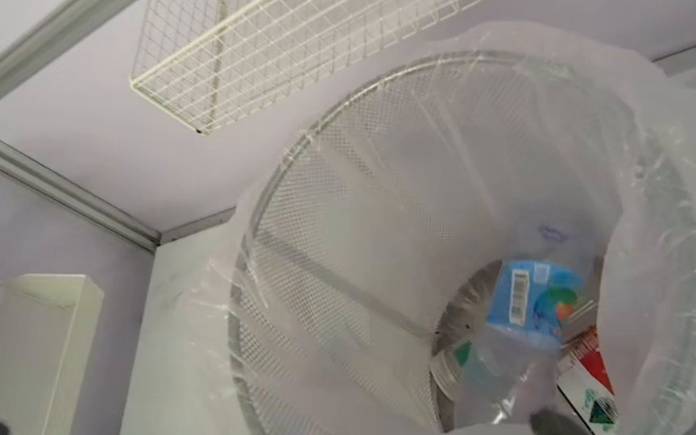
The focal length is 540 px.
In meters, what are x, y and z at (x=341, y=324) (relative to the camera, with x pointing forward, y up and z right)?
(0.465, -0.079, -0.009)

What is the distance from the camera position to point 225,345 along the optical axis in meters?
0.356

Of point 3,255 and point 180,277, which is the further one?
point 180,277

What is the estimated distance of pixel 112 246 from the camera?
891 mm

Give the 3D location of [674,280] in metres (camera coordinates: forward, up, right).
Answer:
(0.251, -0.021, 0.130)

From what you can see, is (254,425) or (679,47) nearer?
(254,425)

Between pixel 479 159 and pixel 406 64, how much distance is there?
0.103 meters

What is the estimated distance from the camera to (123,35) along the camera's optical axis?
0.561 meters

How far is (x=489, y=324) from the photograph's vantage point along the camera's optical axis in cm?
54.7

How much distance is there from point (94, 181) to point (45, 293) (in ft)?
0.623

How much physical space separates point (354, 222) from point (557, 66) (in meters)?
0.202

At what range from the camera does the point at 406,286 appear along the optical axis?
526 mm

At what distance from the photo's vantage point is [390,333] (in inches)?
20.32

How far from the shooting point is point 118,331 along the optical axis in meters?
0.870

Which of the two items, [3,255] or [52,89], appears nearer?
[52,89]

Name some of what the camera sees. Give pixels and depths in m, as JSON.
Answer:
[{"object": "blue-labelled bottle", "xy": [532, 296], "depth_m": 0.539}]

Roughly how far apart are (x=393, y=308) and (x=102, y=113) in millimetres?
446

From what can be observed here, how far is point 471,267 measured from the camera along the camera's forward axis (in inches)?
22.41
